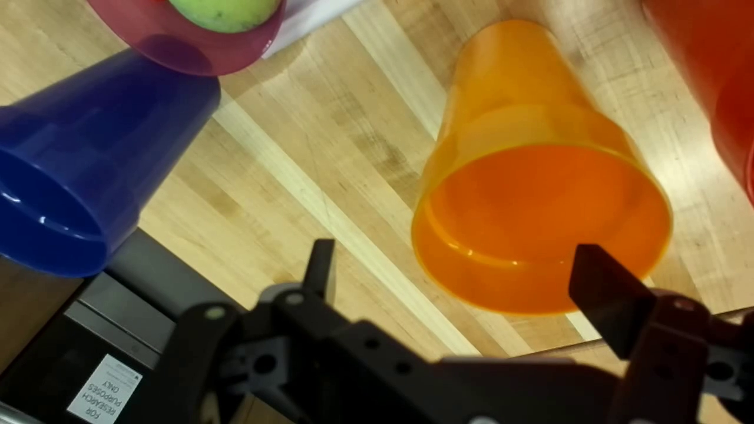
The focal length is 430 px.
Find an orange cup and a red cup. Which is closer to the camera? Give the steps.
Orange cup: pixel (540, 186), depth: about 20.4 cm
Red cup: pixel (200, 52), depth: about 25.6 cm
Comparison: 20.4 < 25.6
Closer to the camera: orange cup
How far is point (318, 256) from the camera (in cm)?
13.9
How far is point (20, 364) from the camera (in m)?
1.897
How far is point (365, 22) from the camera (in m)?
0.265
